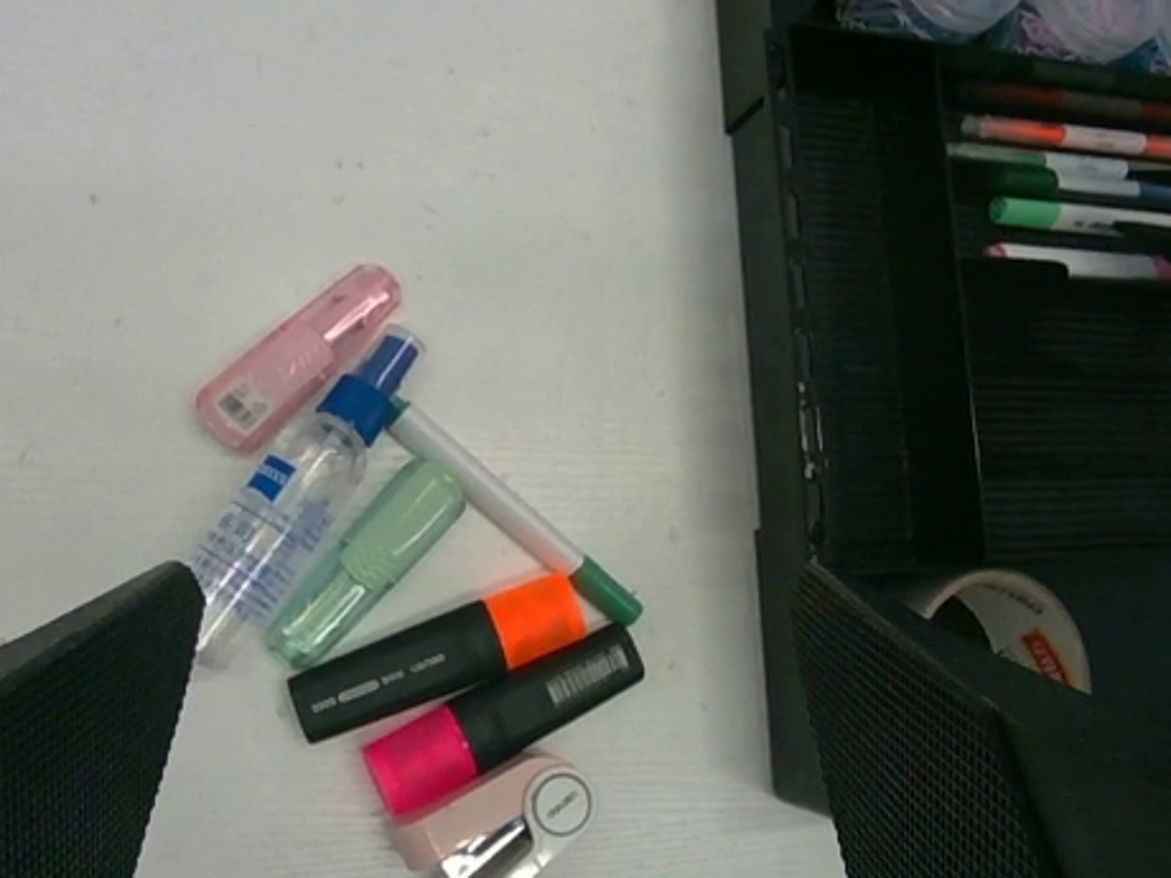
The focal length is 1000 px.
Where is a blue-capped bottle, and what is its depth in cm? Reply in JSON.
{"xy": [271, 533], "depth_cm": 31.8}
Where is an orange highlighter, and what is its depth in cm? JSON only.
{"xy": [467, 647], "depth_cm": 34.4}
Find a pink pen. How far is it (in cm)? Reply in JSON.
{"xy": [314, 347], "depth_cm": 34.5}
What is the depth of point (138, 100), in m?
0.35
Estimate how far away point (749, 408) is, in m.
0.41
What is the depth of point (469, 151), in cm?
38.6
